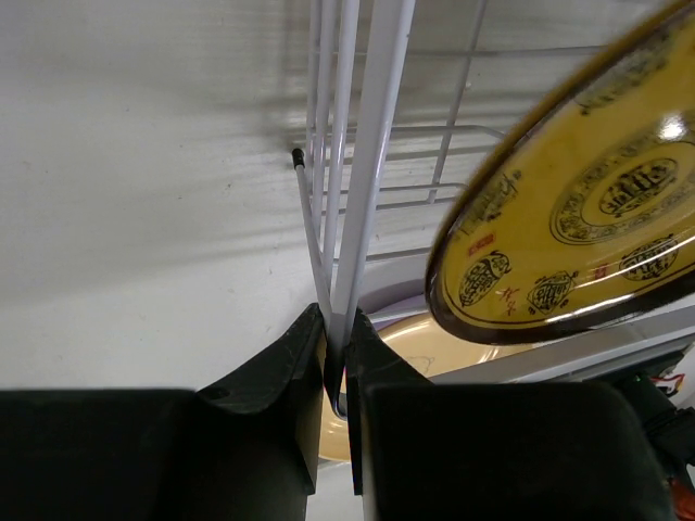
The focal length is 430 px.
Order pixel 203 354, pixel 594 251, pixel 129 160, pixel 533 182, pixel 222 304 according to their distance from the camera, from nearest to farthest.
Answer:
pixel 533 182
pixel 594 251
pixel 129 160
pixel 222 304
pixel 203 354

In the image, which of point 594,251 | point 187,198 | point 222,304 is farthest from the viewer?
point 222,304

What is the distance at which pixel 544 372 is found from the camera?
0.161 meters

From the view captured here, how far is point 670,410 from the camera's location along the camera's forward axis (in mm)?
550

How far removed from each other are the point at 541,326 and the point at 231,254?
15.2 cm

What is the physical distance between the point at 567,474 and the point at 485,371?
138 millimetres

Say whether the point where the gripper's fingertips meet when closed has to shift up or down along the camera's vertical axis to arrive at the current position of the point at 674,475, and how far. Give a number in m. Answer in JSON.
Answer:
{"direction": "down", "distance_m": 0.231}

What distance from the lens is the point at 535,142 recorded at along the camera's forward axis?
9.9cm

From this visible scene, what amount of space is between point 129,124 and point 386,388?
17.0cm

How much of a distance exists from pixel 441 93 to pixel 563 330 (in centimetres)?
12.0

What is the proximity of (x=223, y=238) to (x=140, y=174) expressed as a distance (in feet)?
0.165

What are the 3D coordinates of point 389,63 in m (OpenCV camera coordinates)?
(0.006, -0.030, 0.062)

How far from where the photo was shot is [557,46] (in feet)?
0.669

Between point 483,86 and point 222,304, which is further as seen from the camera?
point 222,304

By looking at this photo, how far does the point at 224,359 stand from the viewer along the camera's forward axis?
28.1 centimetres

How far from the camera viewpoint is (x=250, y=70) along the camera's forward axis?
0.165 metres

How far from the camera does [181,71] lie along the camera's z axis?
0.515 ft

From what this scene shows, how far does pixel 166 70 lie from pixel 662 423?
0.662 metres

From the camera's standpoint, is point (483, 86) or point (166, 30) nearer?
point (166, 30)

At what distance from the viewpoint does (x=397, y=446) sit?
0.030m

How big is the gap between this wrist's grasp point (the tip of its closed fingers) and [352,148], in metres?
0.090

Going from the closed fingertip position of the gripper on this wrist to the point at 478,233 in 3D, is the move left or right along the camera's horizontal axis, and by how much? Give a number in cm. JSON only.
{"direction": "right", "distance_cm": 4.1}

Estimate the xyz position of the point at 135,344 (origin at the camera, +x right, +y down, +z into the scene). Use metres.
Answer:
(-0.125, 0.045, 0.245)

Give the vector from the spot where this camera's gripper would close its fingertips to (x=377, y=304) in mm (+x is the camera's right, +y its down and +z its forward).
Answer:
(24, 10, 142)

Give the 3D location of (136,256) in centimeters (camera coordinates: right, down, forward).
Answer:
(-10.4, -0.5, 20.5)

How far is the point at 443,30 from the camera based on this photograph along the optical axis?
180mm
